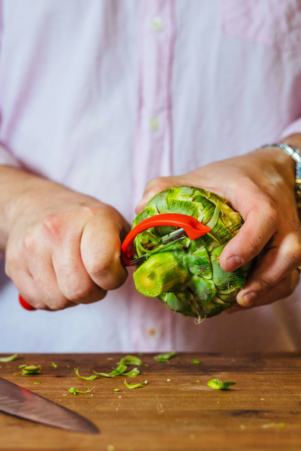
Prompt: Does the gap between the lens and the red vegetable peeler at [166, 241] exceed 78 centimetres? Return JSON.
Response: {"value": false}

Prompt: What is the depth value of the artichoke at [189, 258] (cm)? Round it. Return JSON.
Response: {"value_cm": 53}

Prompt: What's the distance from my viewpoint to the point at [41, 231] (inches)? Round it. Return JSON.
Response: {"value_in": 22}

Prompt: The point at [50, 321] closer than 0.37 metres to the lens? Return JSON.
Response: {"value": false}

